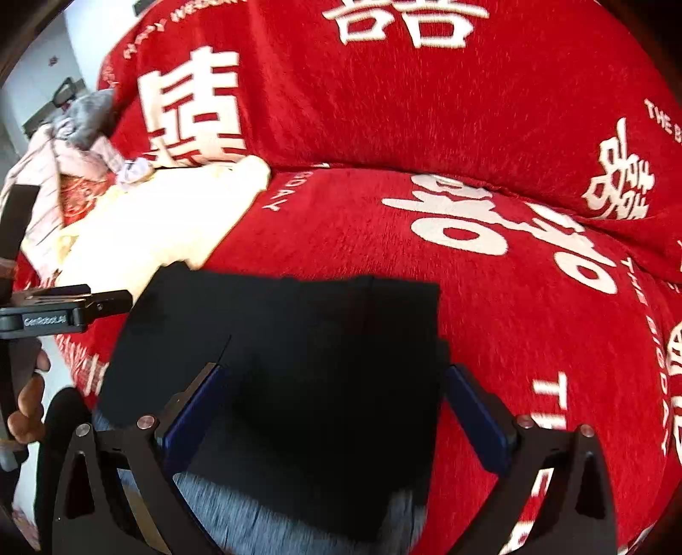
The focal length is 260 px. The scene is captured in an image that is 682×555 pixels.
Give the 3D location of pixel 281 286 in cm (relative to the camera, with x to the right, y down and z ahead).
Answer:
(-3.4, -0.2, 16.5)

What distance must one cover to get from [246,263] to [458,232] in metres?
0.25

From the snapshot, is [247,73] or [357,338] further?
[247,73]

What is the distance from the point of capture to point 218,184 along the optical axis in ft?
1.38

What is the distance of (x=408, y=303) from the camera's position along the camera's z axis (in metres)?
0.14

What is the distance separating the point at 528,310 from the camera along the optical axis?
0.20 metres

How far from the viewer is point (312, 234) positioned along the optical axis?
0.985 feet

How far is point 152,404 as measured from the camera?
0.14 metres

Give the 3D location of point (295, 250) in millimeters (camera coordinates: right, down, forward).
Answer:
(-44, -44, 284)

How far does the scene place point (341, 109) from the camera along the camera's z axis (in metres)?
0.33

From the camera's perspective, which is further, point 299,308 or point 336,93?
point 336,93

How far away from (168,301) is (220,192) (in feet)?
0.93

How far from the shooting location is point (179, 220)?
0.37 m

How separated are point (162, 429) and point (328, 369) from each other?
85mm

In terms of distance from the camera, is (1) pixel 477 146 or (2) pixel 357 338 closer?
(2) pixel 357 338

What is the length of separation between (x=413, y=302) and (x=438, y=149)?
0.30 metres

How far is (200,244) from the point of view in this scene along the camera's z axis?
324 mm

